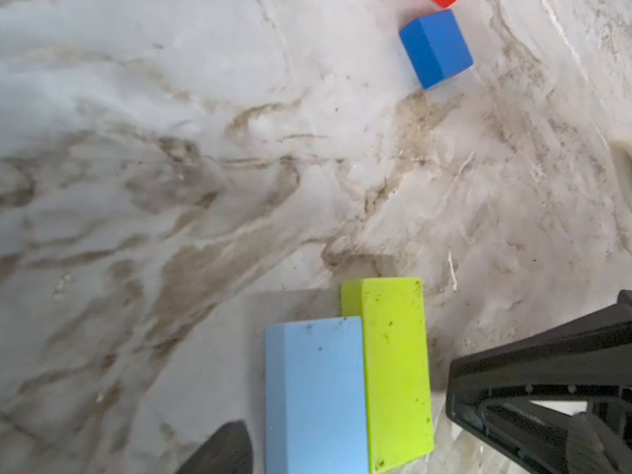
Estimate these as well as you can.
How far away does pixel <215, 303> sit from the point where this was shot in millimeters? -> 141 mm.
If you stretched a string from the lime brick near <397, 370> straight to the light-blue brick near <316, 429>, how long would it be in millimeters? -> 34 mm.
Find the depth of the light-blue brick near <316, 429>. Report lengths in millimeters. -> 134 mm.
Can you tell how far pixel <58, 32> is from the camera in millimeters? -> 132 mm.
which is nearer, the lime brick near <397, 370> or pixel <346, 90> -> The lime brick near <397, 370>.
